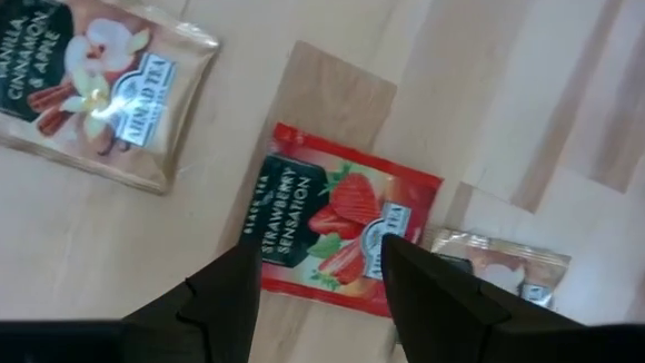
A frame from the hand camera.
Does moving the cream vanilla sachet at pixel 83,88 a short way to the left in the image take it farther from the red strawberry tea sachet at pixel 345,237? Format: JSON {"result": "yes"}
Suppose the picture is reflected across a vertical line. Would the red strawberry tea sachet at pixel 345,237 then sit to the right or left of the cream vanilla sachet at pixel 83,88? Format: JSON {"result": "left"}
